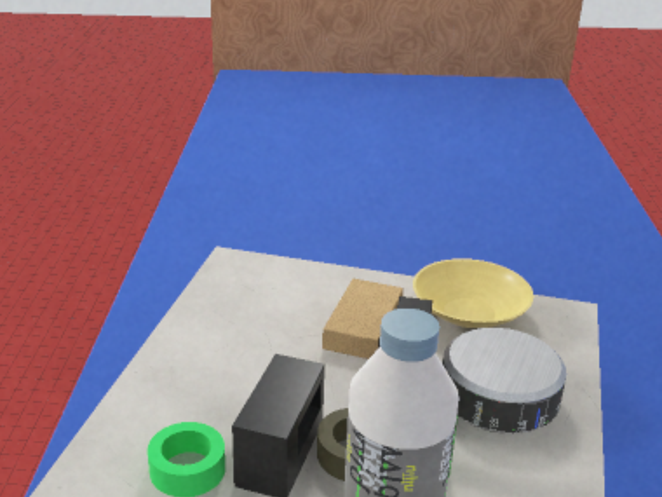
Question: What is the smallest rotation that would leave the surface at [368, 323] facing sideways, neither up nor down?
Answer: 90 deg.

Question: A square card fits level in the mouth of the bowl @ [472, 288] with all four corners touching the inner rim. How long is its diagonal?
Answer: 9.3 centimeters.

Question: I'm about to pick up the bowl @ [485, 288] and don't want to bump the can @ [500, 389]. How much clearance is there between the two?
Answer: 1.8 centimeters.

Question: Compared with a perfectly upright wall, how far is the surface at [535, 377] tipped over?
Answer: 90 deg.

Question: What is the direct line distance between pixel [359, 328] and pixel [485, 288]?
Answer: 13.7 centimeters.

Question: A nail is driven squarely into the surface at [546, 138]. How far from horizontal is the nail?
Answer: 90 deg.

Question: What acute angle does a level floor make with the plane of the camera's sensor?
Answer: 61 deg.

